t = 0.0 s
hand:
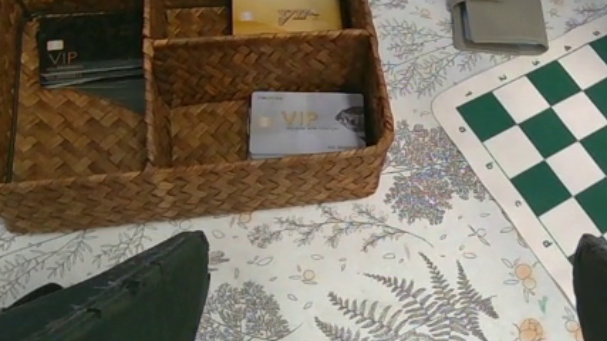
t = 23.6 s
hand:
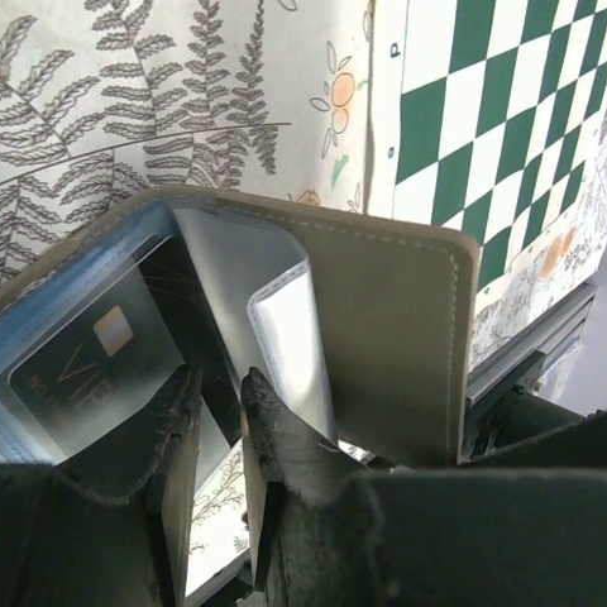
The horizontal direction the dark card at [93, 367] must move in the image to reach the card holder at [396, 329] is right.
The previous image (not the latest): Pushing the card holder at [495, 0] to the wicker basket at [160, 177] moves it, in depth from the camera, closer
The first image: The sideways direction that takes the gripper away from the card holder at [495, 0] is left.
